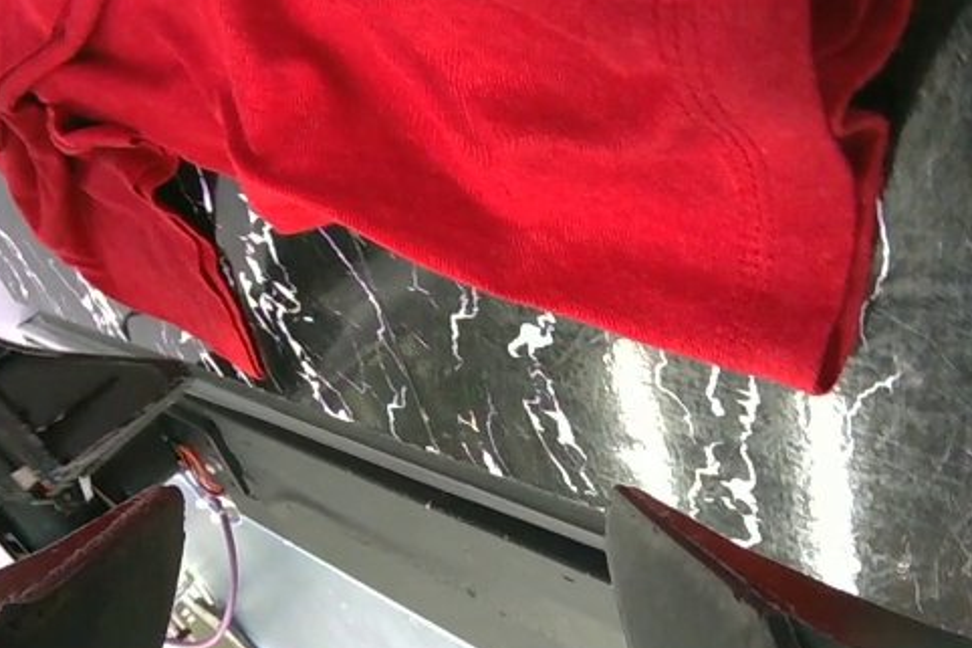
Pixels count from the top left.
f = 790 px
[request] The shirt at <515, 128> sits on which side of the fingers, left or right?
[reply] Right
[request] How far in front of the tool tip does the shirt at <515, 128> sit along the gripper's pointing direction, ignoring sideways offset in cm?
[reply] 9.7 centimetres
